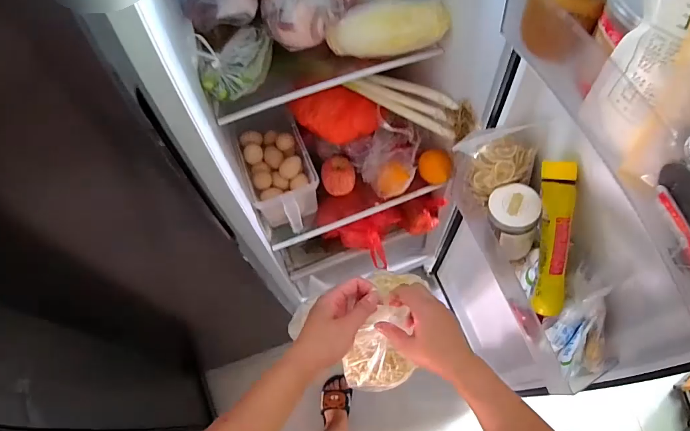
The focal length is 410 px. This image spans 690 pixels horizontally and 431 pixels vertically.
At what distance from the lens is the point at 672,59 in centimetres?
20.9

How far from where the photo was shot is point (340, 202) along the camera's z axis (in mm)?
1010

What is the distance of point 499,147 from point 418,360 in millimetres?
357

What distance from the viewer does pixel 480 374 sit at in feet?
1.378

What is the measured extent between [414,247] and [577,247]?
0.828 meters

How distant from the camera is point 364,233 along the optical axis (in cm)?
102.8

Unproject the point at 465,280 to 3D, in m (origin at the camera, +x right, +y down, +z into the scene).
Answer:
(0.384, 0.211, 1.263)

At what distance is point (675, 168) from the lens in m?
0.231

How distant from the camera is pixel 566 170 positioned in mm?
517

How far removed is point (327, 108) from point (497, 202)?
40.7 cm

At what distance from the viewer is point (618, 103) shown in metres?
0.275

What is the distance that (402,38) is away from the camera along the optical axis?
65.9cm

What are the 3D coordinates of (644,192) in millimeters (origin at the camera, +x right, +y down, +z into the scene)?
(253, -17, 279)

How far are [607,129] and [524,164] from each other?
0.298 m

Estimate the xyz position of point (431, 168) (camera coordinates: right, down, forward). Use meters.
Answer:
(0.194, -0.105, 0.909)

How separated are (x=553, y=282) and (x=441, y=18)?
0.462 m

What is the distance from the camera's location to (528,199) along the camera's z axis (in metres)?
0.584
